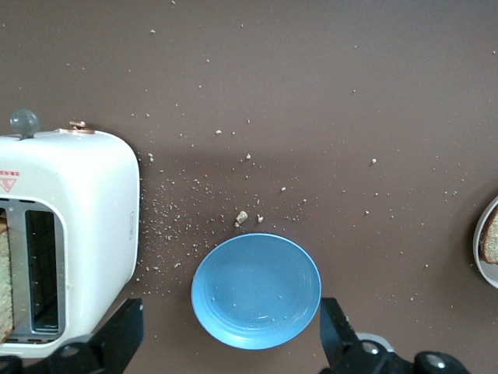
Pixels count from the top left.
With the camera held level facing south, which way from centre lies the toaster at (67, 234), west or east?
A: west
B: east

B

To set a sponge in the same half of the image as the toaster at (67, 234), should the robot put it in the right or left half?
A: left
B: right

A

